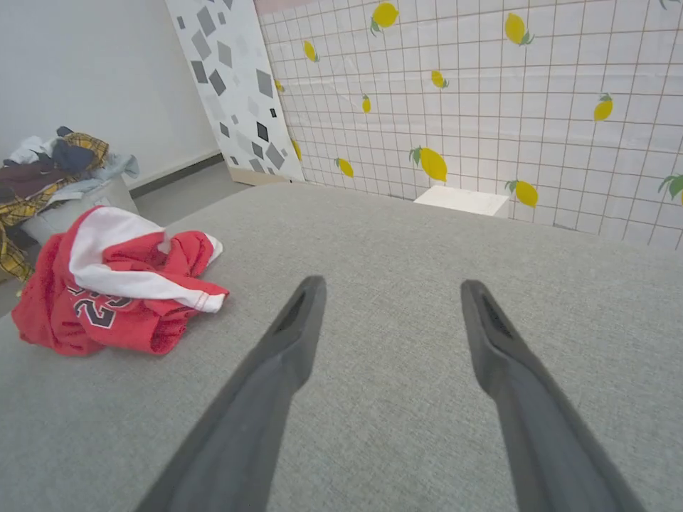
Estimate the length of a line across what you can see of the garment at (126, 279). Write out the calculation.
Physical size ~ 11.5 cm
Endpoints: (108, 346), (144, 218)
Size in the image = sqrt((144 - 108)**2 + (346 - 218)**2) = 133 px
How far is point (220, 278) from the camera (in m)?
0.35
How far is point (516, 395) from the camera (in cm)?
7.3
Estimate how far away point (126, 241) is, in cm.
30.1
